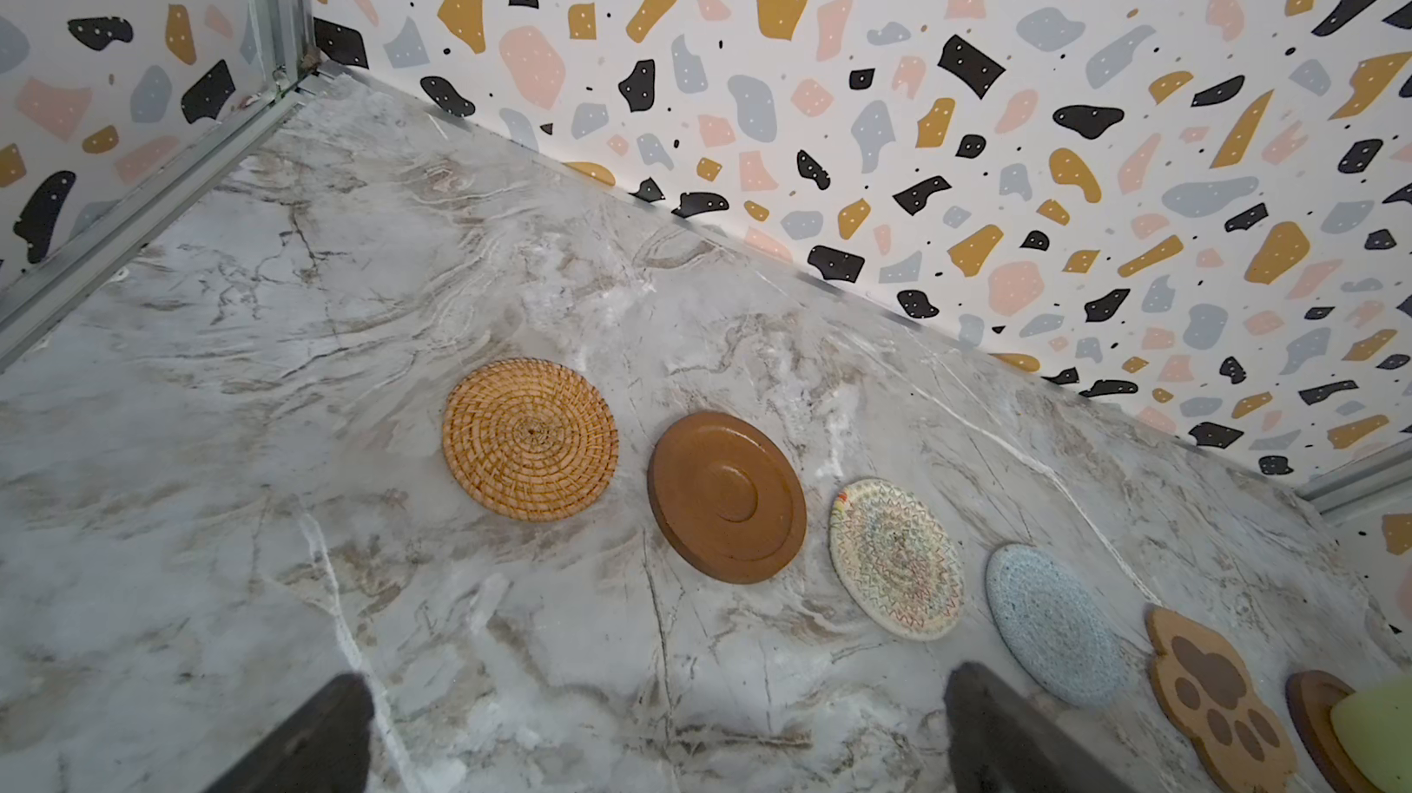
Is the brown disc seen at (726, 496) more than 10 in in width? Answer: no
